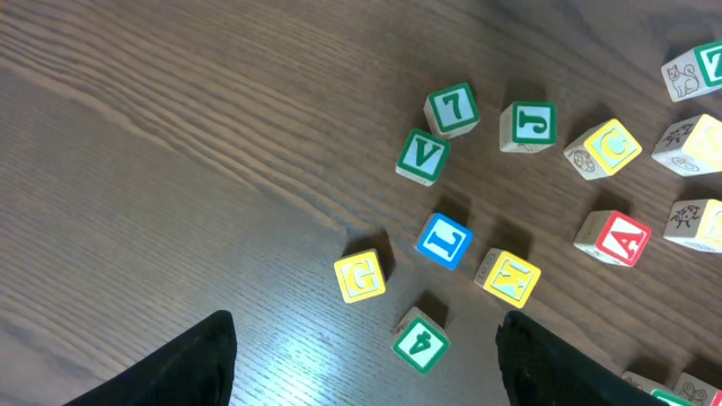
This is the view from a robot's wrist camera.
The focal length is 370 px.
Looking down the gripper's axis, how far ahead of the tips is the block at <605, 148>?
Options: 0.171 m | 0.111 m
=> 0.171 m
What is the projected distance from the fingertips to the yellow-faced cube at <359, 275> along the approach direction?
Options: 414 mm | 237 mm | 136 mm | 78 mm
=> 136 mm
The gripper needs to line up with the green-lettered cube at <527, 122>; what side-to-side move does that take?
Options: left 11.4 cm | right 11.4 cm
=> right 11.4 cm
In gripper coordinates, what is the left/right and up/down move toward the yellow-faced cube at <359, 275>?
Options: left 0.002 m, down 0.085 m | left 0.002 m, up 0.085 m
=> left 0.002 m, down 0.085 m
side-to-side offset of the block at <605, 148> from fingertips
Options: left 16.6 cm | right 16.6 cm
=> right 16.6 cm
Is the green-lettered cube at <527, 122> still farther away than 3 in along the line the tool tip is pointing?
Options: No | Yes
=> Yes
